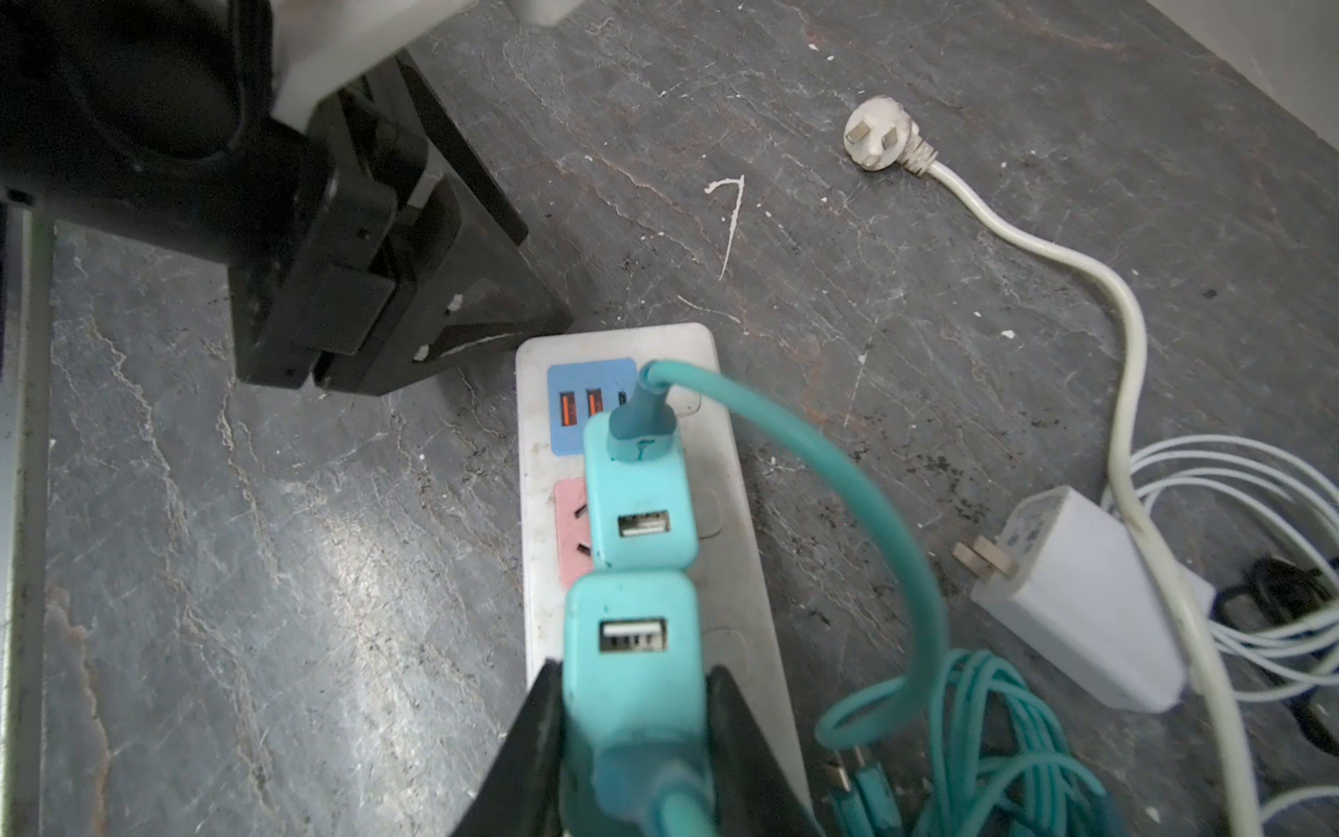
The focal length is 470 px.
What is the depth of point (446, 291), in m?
0.133
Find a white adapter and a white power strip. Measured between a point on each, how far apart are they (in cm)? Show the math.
White adapter: at (1062, 577), depth: about 16.0 cm
White power strip: at (727, 570), depth: about 15.2 cm
Gap in the image plane: about 11.6 cm
Depth gap = 16.0 - 15.2 = 0.8 cm
Distance = sqrt(gap in the image plane^2 + depth gap^2) = sqrt(11.6^2 + 0.8^2) = 11.6 cm
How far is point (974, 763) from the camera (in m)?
0.148
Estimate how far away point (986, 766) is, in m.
0.152
